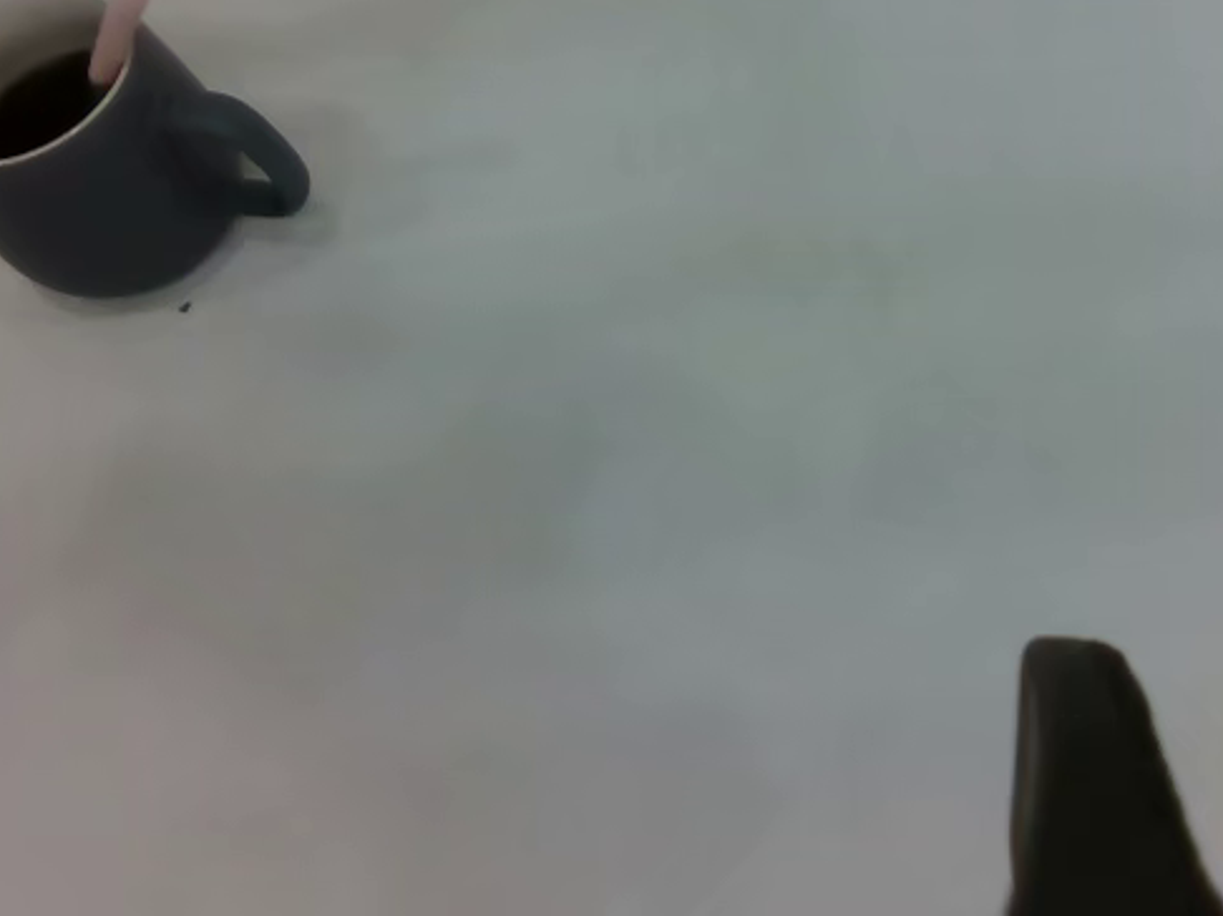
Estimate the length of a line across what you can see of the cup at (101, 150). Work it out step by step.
Actual span ≈ 9.2 cm
Edges: (14, 263), (174, 56)
Span in pixels = √((174 - 14)² + (263 - 56)²) = 262 px
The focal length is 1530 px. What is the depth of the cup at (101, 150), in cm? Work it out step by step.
Distance from the camera = focal length × actual span / span in pixels = 1530 × 9.2 / 262 = 53.7 cm
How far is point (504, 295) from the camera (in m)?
0.559
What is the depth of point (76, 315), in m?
0.570
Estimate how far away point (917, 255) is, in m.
0.553
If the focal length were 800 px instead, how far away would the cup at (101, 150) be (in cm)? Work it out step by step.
Distance from the camera = focal length × actual span / span in pixels = 800 × 9.2 / 262 = 28.1 cm
